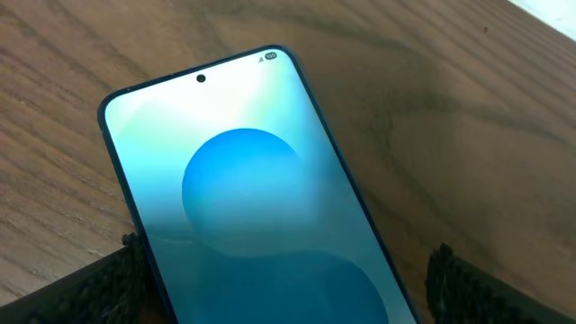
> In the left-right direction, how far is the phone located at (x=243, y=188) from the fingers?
Best guess: 1.5 cm left.
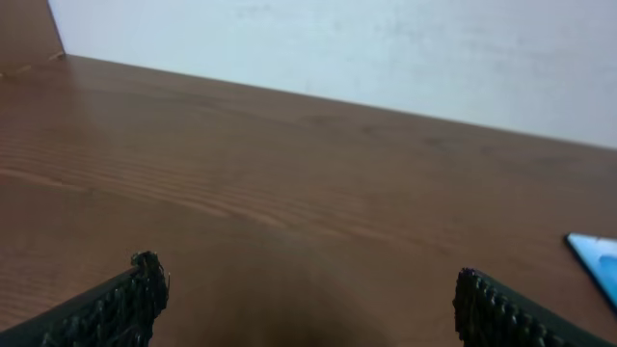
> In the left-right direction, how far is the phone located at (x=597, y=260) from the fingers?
Best guess: 31.6 cm right.
